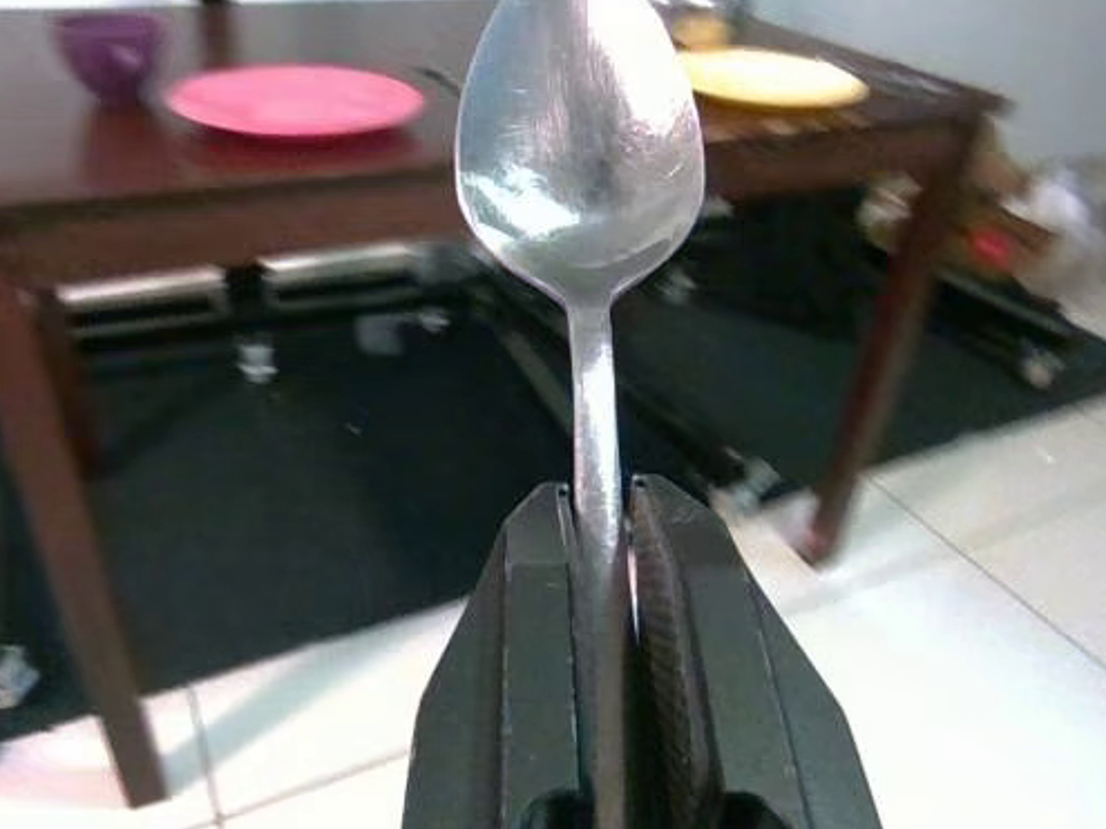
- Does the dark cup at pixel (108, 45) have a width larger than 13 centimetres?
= no
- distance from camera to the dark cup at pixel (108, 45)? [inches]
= 28.5
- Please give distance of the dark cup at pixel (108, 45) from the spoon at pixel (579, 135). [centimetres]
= 72.0
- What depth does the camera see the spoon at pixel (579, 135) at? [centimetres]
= 12.9
